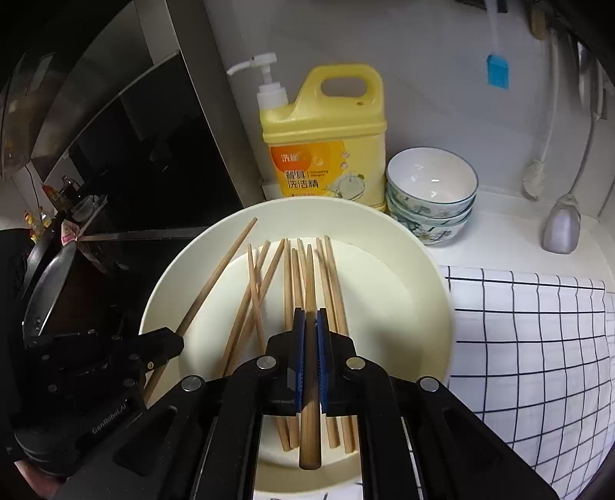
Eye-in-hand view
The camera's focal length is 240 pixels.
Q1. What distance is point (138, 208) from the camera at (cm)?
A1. roughly 38.9 centimetres

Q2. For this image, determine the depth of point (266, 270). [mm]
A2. roughly 283 millimetres

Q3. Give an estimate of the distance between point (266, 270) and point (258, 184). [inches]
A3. roughly 7.0 inches

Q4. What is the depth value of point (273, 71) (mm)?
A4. roughly 238 millimetres

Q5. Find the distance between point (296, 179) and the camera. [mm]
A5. roughly 272 millimetres

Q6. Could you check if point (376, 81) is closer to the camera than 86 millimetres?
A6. no

